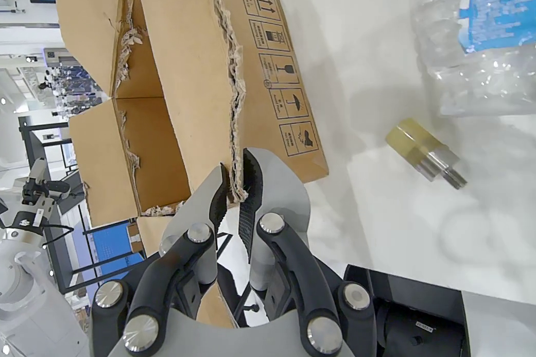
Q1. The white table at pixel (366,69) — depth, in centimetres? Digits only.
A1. 21.3

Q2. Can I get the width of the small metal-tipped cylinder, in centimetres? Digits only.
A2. 2.6

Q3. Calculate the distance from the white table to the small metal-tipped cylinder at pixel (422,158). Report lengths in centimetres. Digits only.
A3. 9.2

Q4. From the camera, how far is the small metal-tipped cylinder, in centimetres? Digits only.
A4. 17.4

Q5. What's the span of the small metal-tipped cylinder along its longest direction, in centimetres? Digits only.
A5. 6.2

